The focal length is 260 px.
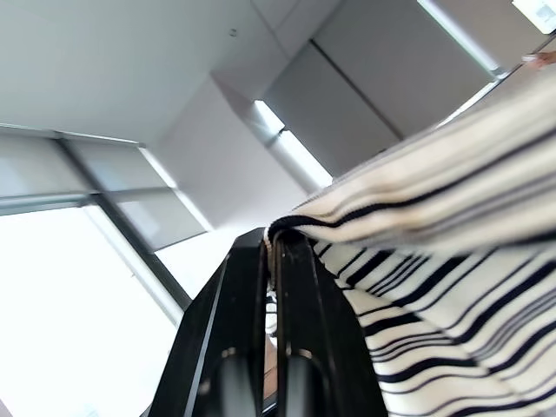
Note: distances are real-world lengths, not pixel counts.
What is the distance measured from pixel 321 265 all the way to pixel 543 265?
98mm

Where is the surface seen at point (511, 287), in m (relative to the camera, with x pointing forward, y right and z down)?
(0.105, 0.093, 0.026)

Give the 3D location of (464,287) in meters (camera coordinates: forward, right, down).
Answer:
(0.102, 0.072, 0.026)

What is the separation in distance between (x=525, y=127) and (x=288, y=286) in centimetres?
10.5

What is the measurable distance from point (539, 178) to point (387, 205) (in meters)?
0.06

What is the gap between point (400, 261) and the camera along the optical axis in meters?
0.10

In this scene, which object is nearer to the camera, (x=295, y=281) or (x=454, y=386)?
(x=295, y=281)

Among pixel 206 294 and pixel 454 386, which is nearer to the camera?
pixel 206 294

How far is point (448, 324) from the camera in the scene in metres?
0.10

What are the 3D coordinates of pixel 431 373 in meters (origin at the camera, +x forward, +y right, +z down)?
(0.104, 0.060, 0.060)

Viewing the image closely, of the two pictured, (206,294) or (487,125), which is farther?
(487,125)

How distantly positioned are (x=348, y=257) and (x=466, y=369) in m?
0.07

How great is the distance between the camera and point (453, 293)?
0.10m

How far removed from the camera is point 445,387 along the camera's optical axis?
0.10 m

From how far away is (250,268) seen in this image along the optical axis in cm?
7.0

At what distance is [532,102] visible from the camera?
93 millimetres

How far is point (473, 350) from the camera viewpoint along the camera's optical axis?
0.10 meters

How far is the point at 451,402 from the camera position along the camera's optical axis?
0.10m

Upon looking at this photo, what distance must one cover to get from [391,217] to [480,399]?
0.282 ft

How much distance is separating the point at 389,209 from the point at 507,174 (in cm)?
4.9

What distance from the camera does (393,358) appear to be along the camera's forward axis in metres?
0.10
